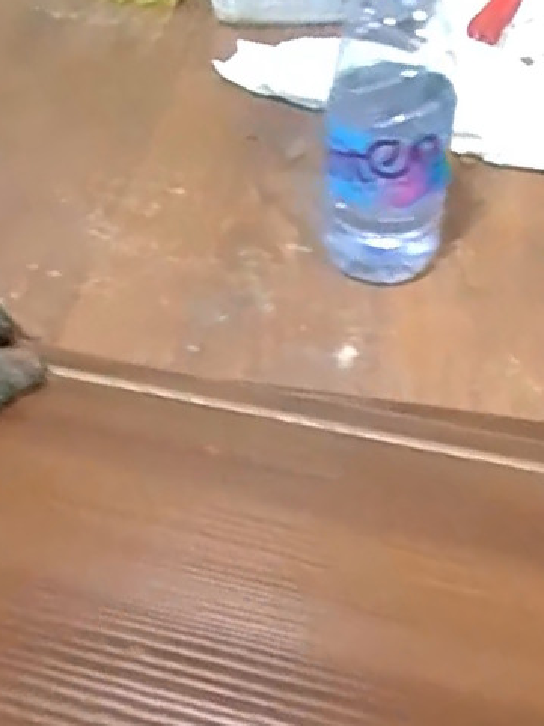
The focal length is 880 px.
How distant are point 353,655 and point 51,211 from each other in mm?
358

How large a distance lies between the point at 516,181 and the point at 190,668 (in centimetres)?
39.1

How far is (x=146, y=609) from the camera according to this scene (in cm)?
36.2

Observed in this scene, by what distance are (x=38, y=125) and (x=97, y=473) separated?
334mm

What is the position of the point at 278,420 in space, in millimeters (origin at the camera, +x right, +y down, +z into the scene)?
(3, 27, 419)

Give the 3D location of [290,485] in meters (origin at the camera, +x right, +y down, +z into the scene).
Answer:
(0.008, 0.055, 0.396)

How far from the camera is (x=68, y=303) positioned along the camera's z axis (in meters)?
0.522

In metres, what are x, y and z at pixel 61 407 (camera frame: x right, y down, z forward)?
(-0.102, 0.021, 0.430)

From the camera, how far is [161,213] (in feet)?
1.866

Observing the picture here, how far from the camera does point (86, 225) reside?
56.3cm

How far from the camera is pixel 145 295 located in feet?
1.705

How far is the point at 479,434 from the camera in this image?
1.350 feet

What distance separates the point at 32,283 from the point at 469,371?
0.263 meters

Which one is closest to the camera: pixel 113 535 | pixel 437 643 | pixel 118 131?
pixel 437 643

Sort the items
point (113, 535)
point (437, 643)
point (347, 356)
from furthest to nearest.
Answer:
point (347, 356), point (113, 535), point (437, 643)

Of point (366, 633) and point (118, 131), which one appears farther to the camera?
point (118, 131)

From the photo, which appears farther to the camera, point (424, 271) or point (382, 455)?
point (424, 271)

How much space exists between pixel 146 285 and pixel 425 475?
217mm

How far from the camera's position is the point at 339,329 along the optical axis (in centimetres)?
49.3

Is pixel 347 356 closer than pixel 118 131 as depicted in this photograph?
Yes

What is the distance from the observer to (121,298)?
521 millimetres

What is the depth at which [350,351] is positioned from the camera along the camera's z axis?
484mm

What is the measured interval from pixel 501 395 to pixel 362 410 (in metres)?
0.089
